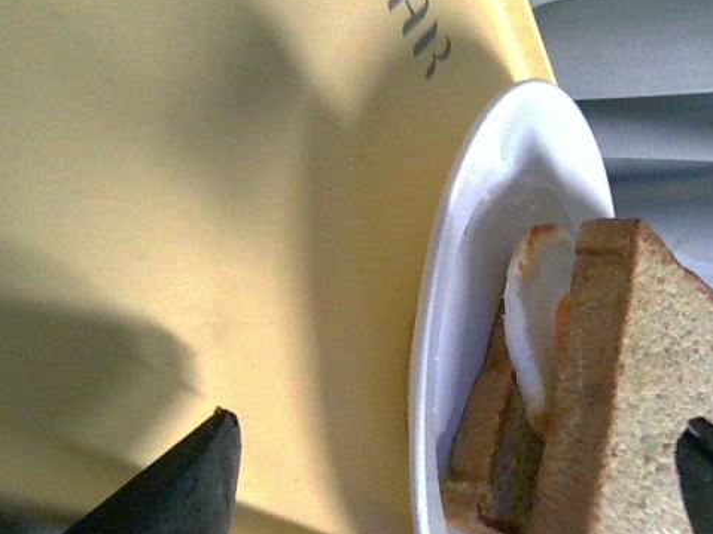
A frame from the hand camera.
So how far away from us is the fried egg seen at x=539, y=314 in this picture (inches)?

7.3in

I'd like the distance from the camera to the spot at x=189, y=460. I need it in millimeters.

85mm

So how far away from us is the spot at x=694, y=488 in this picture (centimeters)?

9.2cm

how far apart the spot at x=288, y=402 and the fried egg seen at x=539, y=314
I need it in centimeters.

9.1cm

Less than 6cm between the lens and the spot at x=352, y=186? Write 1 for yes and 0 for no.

0

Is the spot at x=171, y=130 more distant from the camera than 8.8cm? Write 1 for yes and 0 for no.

1

